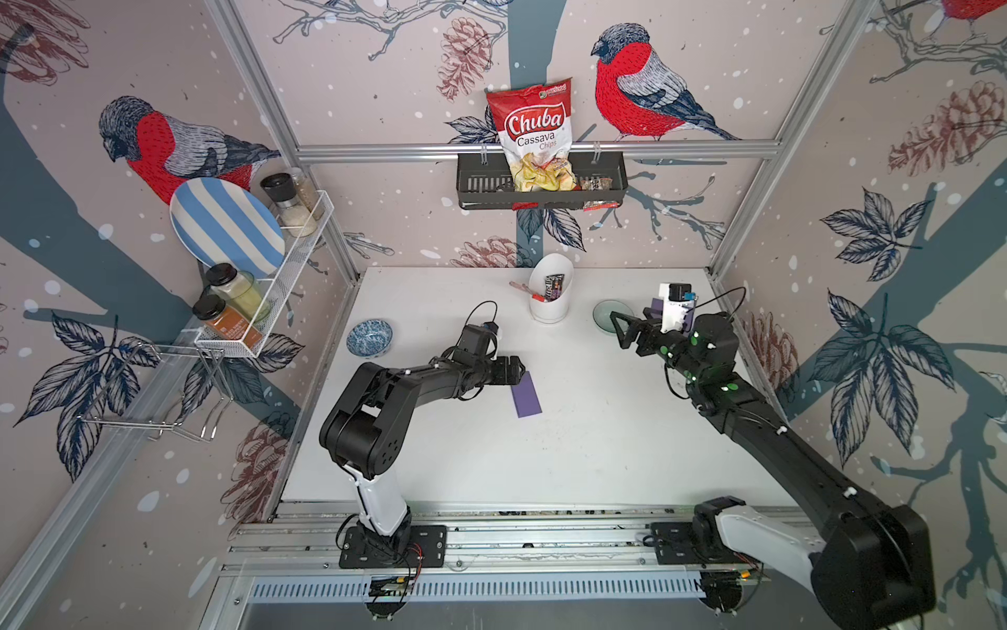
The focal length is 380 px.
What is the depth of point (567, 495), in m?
0.832
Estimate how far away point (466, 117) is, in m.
0.927
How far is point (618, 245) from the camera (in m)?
1.231
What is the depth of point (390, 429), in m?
0.489
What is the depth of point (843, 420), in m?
0.807
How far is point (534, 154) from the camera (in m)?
0.853
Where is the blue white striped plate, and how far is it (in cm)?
(238, 231), 74.4 cm
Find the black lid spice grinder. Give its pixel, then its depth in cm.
(279, 188), 79.6 cm
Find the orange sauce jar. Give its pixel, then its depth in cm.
(228, 323), 62.5 cm
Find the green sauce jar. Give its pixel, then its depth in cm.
(239, 290), 65.8 cm
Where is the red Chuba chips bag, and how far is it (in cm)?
(534, 124), 81.5 cm
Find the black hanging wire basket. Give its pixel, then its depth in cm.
(484, 180), 96.1 cm
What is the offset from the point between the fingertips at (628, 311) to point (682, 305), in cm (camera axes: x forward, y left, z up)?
-11.4, -6.3, 1.4
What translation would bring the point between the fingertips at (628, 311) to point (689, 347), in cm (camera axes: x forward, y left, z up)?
-15.9, -5.4, -5.7
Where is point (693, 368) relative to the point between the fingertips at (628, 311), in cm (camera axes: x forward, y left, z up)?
-15.2, -6.5, -9.2
